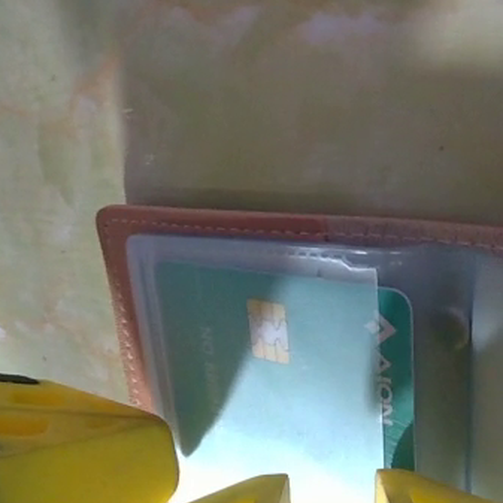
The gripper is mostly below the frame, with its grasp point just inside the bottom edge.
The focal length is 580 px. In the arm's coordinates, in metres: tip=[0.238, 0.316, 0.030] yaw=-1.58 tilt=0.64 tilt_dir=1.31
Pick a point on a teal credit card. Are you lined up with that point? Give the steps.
Teal credit card: pixel (293, 357)
Where the gripper would land if lowered straight down: (365, 470)
Offset right in the image ≈ -0.014 m
Offset up in the image ≈ 0.018 m
Image right, in the arm's axes = (cos(yaw), sin(yaw)) = (cos(-1.58), sin(-1.58)) = (-0.009, -1.000)
Image up, in the arm's axes = (-sin(yaw), cos(yaw)) = (1.000, -0.009)
Move = offset right * image right + offset up * image up = -0.014 * (-0.009, -1.000) + 0.018 * (1.000, -0.009) = (0.018, 0.014) m
Goal = tip + move = (0.238, 0.316) + (0.018, 0.014) = (0.256, 0.330) m
Length of the move = sqrt(0.018^2 + 0.014^2) = 0.023 m
Lined up (within 0.02 m)? 0.023 >= 0.02, so no
